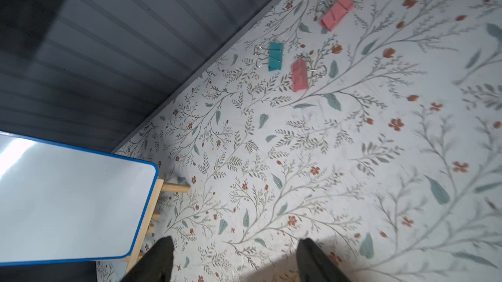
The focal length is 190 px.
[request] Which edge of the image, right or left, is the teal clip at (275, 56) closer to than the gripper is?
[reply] Right
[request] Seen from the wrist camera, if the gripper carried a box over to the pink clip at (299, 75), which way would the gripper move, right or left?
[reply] Right
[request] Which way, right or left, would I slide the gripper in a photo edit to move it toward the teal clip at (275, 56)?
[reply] Right
